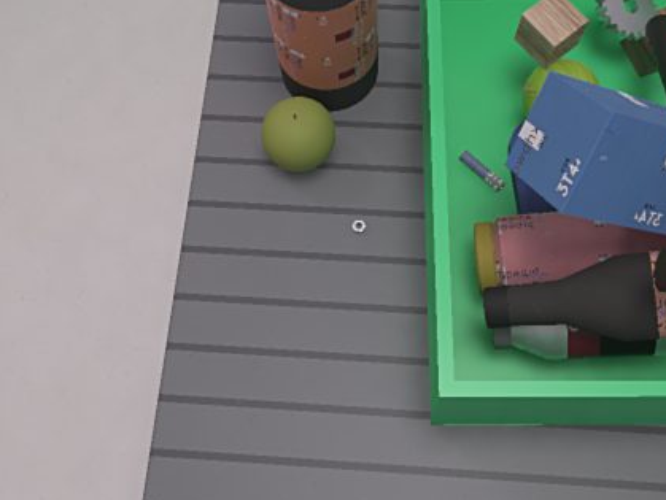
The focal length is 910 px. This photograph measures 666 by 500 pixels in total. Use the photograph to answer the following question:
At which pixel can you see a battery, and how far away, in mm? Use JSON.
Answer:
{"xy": [482, 170], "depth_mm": 762}

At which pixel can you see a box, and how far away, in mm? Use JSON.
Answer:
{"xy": [633, 159], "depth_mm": 551}

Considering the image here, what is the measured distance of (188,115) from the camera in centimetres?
160.1

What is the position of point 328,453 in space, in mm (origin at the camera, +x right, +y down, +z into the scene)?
(-3, 155, 705)

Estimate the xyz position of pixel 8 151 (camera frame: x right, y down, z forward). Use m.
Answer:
(-0.568, -0.173, 1.596)

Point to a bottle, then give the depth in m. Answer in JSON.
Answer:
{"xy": [647, 313], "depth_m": 0.597}

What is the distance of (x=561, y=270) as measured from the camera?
26.57 inches

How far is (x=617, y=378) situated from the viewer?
709mm

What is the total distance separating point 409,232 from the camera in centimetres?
76.1

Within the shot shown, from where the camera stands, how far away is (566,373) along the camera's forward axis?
712 millimetres

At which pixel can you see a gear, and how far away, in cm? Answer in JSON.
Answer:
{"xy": [615, 11], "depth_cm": 74.5}

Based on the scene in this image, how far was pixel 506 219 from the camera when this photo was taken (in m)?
0.698

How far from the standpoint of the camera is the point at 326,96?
0.776m

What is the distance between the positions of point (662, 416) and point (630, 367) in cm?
5.8

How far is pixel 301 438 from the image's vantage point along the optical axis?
0.710 metres
